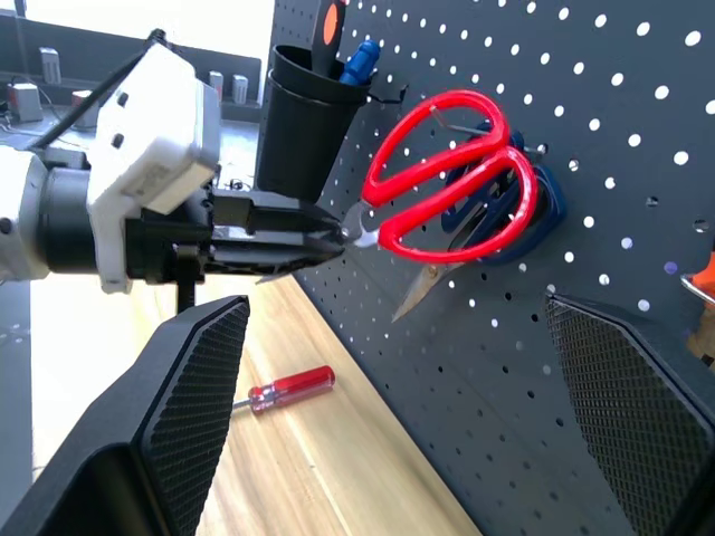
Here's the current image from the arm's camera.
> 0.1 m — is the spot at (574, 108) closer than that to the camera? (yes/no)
No.
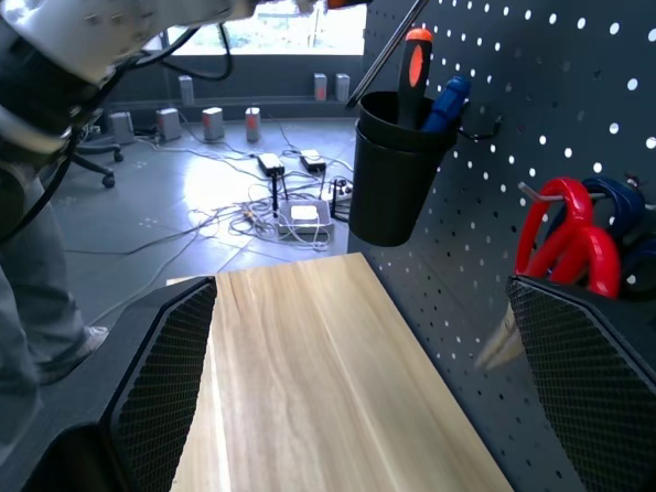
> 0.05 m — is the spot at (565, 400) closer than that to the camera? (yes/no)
No.
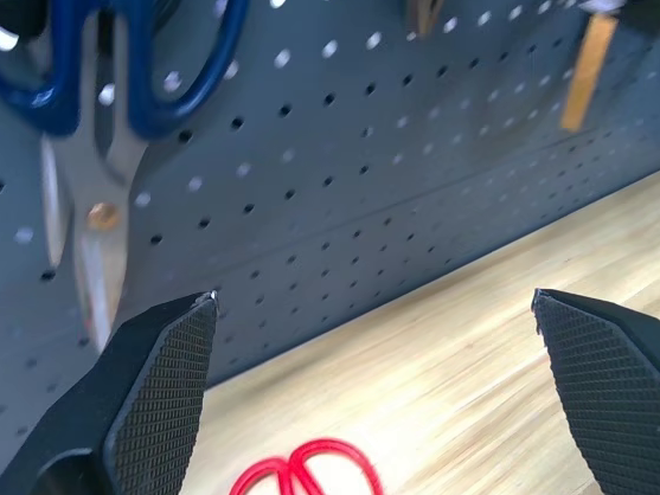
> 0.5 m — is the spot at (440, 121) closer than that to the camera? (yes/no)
Yes.
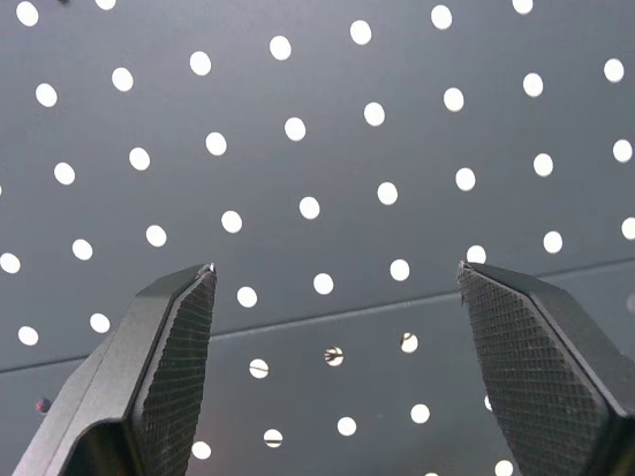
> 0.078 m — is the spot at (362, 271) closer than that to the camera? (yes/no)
No.
